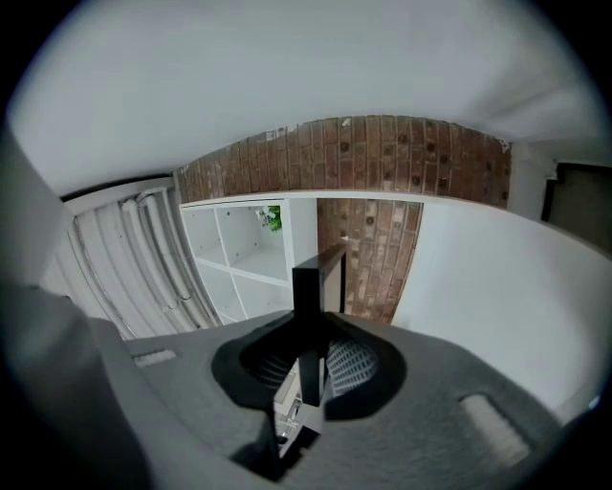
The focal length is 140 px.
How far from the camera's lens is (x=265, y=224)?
0.592 m

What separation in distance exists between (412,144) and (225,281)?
51.50 inches

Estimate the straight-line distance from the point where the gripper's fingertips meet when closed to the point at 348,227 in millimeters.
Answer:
616

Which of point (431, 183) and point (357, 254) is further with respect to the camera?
point (357, 254)

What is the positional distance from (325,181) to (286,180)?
0.204 metres

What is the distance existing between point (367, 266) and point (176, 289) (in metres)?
1.713

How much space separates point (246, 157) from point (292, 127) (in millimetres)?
317

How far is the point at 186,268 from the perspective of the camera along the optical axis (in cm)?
121.4

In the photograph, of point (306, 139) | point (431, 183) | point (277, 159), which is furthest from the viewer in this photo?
point (277, 159)

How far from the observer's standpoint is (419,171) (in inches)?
18.84

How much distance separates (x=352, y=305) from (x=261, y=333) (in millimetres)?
898

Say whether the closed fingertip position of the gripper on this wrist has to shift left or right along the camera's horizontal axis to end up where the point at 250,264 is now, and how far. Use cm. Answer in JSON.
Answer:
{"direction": "left", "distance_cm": 25.5}

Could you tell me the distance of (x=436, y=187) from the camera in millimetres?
471

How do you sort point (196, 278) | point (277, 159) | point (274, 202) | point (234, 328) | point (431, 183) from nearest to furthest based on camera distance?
point (234, 328)
point (274, 202)
point (431, 183)
point (277, 159)
point (196, 278)

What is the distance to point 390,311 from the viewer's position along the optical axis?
76.3 cm

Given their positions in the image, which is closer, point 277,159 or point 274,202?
point 274,202

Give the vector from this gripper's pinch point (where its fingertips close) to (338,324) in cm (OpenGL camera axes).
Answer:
(2.5, 0.2, 2.4)

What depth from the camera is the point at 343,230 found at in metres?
0.688

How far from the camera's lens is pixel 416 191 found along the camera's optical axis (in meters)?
0.511

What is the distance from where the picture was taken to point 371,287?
2.459ft

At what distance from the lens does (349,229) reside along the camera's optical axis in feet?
2.219

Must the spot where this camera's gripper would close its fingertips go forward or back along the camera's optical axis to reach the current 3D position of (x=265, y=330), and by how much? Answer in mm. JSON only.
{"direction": "back", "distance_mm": 36}

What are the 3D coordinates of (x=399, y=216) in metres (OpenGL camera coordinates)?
(0.402, 0.115, -0.575)

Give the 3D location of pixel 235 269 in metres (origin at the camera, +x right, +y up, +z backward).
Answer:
(-0.318, -0.117, -0.591)

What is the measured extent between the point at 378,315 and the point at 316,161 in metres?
0.941

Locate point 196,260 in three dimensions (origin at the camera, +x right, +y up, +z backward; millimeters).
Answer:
(-653, -105, -720)

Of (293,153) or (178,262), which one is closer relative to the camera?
(293,153)
